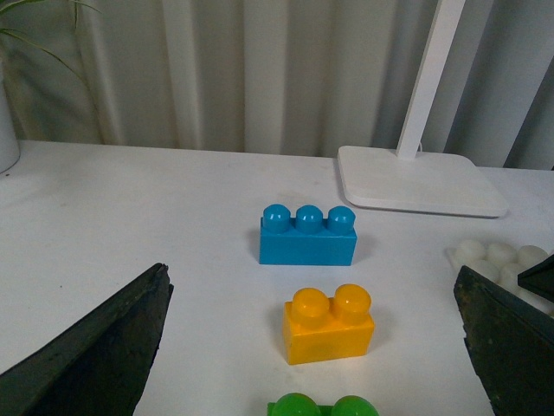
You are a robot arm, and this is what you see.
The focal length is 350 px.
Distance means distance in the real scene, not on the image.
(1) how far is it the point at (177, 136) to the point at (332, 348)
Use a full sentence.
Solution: Between the point at (177, 136) and the point at (332, 348), the distance is 510 mm.
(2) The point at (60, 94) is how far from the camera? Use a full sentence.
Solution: The z-distance from the camera to the point at (60, 94) is 605 mm.
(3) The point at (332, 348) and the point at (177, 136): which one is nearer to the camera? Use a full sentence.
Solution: Comparing how far the point at (332, 348) and the point at (177, 136) are from the camera, the nearer is the point at (332, 348).
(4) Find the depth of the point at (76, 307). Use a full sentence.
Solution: The range from the camera to the point at (76, 307) is 301 mm.
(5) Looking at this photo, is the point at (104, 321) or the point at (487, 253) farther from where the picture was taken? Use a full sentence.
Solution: Between the point at (104, 321) and the point at (487, 253), the one lying at greater depth is the point at (487, 253).
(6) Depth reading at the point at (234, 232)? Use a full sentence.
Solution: In camera coordinates, the point at (234, 232) has a depth of 399 mm.
